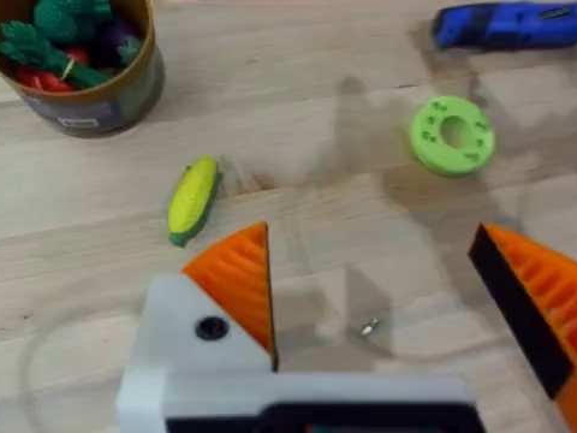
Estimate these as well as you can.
How far should the jaws open to grab the vegetable at pixel x=191, y=199?
A. 10.6 cm B. 5.1 cm C. 3.6 cm D. 7.4 cm
Answer:
C
Depth to the tiny screw at pixel x=369, y=326, please.
A. 42.6 cm B. 28.4 cm
Answer:
A
Give an estimate of the overall length of the vegetable at pixel x=191, y=199.
A. 18.3 cm B. 9.3 cm C. 2.4 cm D. 4.8 cm
Answer:
B
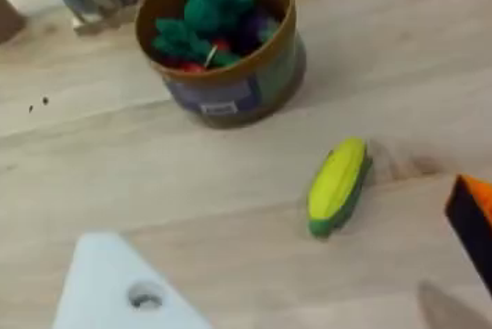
How far should the jaws open to grab the small oblong yellow-green toy vegetable at pixel x=338, y=181?
A. 1.9 cm B. 3.6 cm C. 6.6 cm D. 12.2 cm
Answer:
B
Depth to the small oblong yellow-green toy vegetable at pixel x=338, y=181, please.
A. 39.8 cm B. 22.2 cm
Answer:
A
Give an estimate of the overall length of the small oblong yellow-green toy vegetable at pixel x=338, y=181.
A. 17.7 cm B. 9.0 cm
Answer:
B
